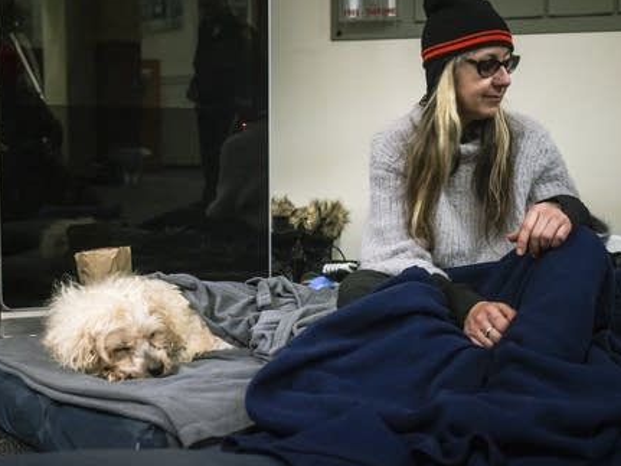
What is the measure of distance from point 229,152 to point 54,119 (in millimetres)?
598

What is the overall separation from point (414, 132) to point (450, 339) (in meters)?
0.68

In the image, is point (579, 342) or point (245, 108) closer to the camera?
point (579, 342)

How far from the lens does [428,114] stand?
165cm

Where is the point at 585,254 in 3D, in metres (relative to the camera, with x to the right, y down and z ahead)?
(0.47, 0.04, 1.21)

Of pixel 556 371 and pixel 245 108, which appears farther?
pixel 245 108

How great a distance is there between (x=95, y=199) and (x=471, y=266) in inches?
55.3

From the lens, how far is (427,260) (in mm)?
1583

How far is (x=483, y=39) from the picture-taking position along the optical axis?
160 cm

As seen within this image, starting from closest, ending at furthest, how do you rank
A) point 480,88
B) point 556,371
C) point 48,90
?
point 556,371 → point 480,88 → point 48,90

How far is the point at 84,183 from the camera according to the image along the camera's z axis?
7.87 feet

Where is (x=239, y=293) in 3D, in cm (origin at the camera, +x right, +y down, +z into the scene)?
(-21, 18, 214)

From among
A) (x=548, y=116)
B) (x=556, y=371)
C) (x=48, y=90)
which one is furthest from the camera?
(x=548, y=116)

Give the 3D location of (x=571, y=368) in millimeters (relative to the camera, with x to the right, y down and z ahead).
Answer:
(375, 195, 1032)

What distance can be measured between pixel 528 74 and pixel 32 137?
6.50 ft

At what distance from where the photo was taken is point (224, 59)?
2545 mm

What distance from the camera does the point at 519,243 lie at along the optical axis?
51.5 inches

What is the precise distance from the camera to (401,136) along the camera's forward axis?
1.71 meters

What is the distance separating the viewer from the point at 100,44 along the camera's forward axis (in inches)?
94.1

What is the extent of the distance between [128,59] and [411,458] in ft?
6.23

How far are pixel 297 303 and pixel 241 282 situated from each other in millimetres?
555

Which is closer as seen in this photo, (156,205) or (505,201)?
(505,201)

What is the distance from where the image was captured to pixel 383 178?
1.69 metres
